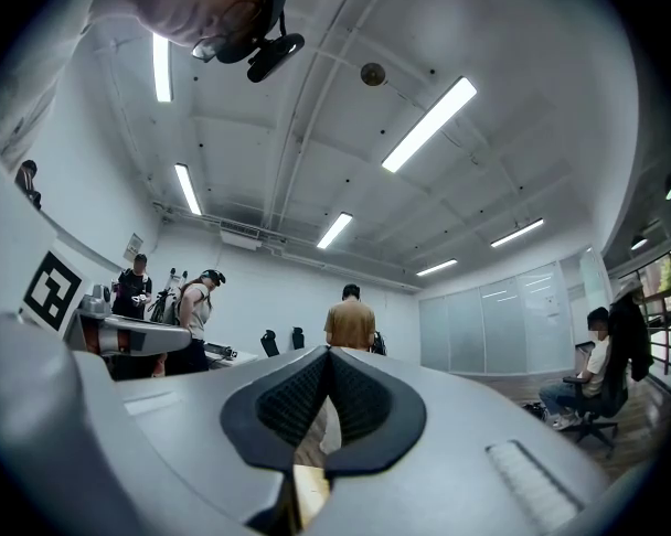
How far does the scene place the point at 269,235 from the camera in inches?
131.17

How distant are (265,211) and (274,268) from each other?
4.390ft

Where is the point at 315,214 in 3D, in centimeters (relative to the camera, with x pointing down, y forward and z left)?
(-106.1, 319.6, 40.1)

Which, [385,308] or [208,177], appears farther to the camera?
[385,308]

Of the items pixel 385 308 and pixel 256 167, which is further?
pixel 385 308

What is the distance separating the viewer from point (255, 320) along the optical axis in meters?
3.229

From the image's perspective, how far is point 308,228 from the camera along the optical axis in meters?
3.603

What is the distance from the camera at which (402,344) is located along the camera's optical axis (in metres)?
4.224

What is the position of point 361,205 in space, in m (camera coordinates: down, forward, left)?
(-1.134, 2.916, -0.475)

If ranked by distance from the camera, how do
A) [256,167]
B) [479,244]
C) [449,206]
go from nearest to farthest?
[256,167] < [449,206] < [479,244]

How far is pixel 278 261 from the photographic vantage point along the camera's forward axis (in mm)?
3792

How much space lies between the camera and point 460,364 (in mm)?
3120

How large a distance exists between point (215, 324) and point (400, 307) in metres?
4.648

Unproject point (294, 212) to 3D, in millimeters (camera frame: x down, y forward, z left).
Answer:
(-1107, 3157, 816)

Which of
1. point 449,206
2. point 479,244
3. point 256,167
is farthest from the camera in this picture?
point 479,244

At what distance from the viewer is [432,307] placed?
4.320 meters

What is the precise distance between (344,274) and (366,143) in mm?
2950

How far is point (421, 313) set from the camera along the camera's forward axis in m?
4.591

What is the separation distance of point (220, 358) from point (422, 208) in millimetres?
3588

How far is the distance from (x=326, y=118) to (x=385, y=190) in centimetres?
142.7

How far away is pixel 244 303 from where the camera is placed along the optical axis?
127.51 inches

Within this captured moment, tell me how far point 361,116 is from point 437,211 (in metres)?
2.150

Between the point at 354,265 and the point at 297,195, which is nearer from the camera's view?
the point at 297,195
